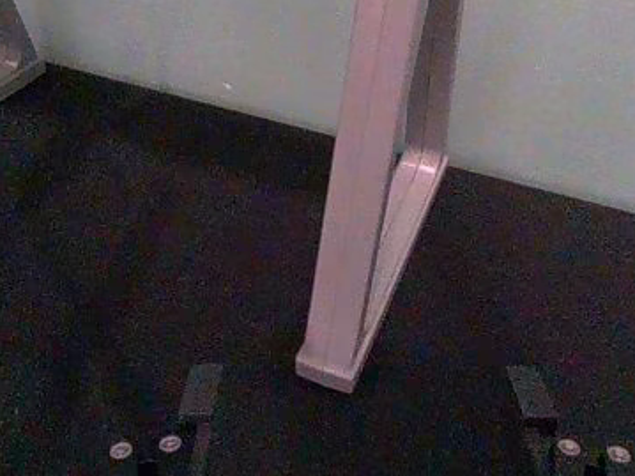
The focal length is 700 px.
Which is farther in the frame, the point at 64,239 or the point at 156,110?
the point at 156,110

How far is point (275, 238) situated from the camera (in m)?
0.36

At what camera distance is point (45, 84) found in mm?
466

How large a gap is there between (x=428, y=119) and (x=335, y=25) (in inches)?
3.28

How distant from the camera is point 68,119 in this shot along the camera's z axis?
436 millimetres

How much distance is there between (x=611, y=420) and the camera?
290 millimetres

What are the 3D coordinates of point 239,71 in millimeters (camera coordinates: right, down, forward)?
(-50, -107, 439)

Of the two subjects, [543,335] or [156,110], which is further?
[156,110]

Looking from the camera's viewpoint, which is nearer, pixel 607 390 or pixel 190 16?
pixel 607 390

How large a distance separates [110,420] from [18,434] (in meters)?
0.03

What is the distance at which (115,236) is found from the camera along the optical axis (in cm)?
35.9

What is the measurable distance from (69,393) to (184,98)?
0.23 m

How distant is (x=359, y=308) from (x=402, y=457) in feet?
0.19

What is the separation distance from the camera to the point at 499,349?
31.4 centimetres

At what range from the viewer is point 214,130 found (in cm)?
43.3

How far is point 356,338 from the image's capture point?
0.28 metres

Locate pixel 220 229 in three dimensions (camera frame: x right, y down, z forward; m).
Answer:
(-0.050, -0.005, 0.366)

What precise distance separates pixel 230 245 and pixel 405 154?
0.357 feet

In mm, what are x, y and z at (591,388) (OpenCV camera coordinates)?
(117, 64, 301)

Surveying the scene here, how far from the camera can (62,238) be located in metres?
0.36

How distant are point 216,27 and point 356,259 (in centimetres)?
22.6
